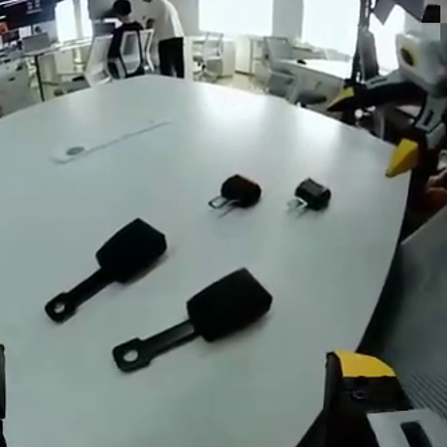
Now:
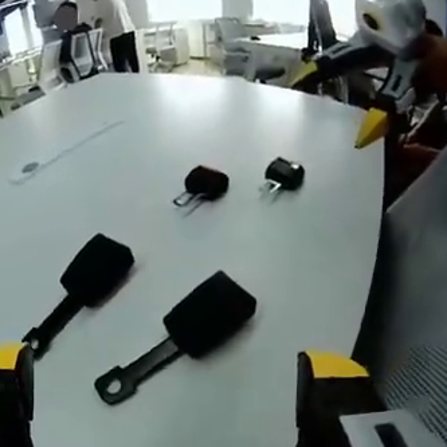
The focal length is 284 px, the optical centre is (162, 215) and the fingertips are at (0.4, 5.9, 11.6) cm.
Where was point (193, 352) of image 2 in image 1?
[208, 335]
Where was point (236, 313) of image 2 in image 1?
[253, 307]
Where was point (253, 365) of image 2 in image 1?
[264, 354]
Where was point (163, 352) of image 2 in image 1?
[180, 331]
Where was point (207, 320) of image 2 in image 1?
[226, 309]
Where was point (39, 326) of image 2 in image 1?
[68, 292]
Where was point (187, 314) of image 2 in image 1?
[208, 301]
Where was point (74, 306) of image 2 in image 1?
[105, 280]
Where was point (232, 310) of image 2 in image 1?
[250, 304]
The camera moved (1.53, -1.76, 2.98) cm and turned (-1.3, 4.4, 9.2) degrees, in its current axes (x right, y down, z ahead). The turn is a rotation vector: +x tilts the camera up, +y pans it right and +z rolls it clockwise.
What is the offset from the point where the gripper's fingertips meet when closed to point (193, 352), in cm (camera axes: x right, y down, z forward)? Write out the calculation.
Same point in image 1: (208, 335)
Lens distortion: too large to triangulate
Depth ≈ 21.5 cm
Right of the camera ≈ 2.6 cm
Down from the camera ≈ 11.3 cm
Offset = (right, down, depth) - fingertips = (2.6, 11.3, 21.5) - (0.4, 5.9, 11.6) = (2.2, 5.4, 9.9) cm
Would closing now pinch that exact spot? no
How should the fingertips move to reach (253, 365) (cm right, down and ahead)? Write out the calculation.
Same point in image 1: (264, 354)
Lens distortion: too large to triangulate
Depth ≈ 21.1 cm
Right of the camera ≈ 7.8 cm
Down from the camera ≈ 12.9 cm
Offset = (right, down, depth) - fingertips = (7.8, 12.9, 21.1) - (0.4, 5.9, 11.6) = (7.4, 7.0, 9.5) cm
Would closing now pinch that exact spot? no
